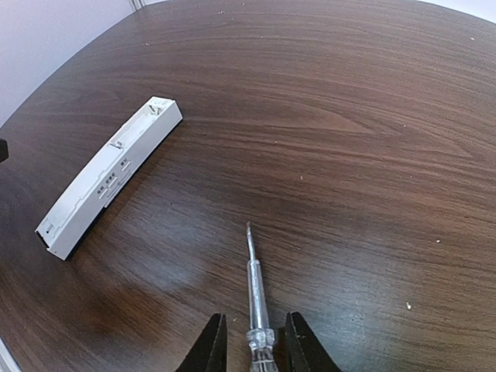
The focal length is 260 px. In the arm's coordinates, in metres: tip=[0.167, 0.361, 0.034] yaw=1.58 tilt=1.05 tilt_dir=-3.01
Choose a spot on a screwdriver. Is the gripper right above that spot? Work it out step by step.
Screwdriver: pixel (260, 336)
Going straight down, the gripper lands at: (265, 329)
Offset right in the picture ~ -0.002 m
Offset up in the picture ~ -0.003 m
Picture right, in the arm's axes = (cos(yaw), sin(yaw)) = (cos(1.58), sin(1.58)) = (-0.009, 1.000)
Picture up, in the arm's axes = (-sin(yaw), cos(yaw)) = (-1.000, -0.009)
Move = offset right * picture right + offset up * picture up = -0.002 * (-0.009, 1.000) + (-0.003) * (-1.000, -0.009) = (0.003, -0.002) m
Target = tip + move = (0.167, 0.361) + (0.003, -0.002) = (0.170, 0.359) m
Length of the move = sqrt(0.003**2 + (-0.002)**2) = 0.004 m
Lined up (within 0.02 m)? 0.004 < 0.02, so yes
